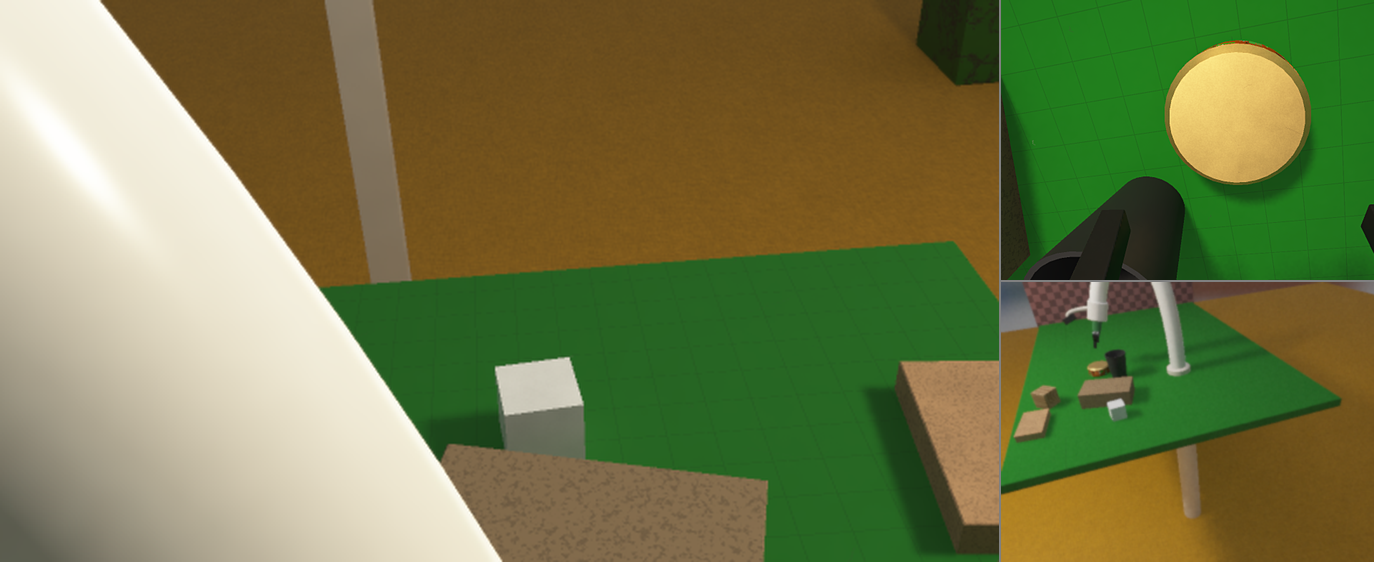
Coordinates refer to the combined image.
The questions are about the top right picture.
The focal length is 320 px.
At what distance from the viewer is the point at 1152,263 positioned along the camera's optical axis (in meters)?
0.158

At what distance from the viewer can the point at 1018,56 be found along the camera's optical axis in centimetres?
22.8

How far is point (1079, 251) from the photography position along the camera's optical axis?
149 millimetres

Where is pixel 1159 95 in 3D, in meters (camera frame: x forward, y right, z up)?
(0.219, -0.019, 0.030)

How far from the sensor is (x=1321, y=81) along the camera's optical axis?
0.641 feet

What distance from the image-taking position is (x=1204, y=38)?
200 mm

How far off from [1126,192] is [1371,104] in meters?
0.170

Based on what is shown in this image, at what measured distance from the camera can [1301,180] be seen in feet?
0.726

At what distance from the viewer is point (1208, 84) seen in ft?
0.572

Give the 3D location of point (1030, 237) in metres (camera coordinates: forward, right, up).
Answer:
(0.287, -0.138, -0.086)

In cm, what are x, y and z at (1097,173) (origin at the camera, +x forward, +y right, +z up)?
(25.1, -7.0, -2.7)

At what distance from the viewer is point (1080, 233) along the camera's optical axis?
167mm

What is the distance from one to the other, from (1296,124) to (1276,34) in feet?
0.193

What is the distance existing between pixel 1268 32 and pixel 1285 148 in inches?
2.82

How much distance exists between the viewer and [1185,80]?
17.6 cm
